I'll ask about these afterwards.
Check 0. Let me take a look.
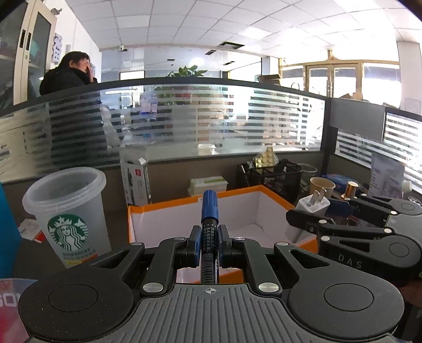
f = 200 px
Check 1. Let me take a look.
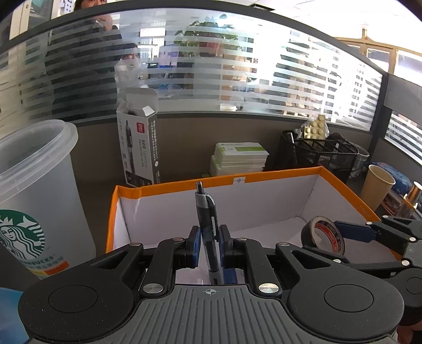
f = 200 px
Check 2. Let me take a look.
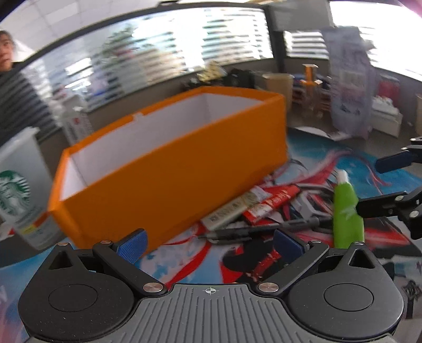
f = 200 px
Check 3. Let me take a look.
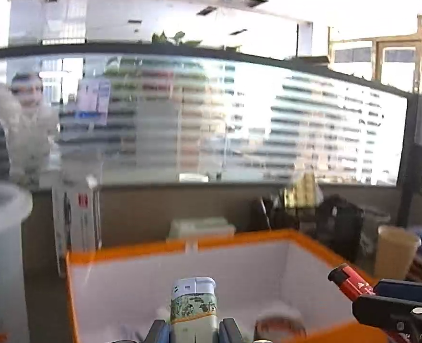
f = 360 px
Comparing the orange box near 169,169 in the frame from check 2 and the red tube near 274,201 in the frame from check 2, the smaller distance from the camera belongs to the orange box.
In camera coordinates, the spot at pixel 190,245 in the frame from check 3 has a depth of 0.396 m.
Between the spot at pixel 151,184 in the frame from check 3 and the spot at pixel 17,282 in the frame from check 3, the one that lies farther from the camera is the spot at pixel 151,184 in the frame from check 3.
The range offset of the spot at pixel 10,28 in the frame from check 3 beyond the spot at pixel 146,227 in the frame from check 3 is 3.474 m.
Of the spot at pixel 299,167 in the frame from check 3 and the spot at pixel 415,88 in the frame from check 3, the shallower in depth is the spot at pixel 299,167 in the frame from check 3.
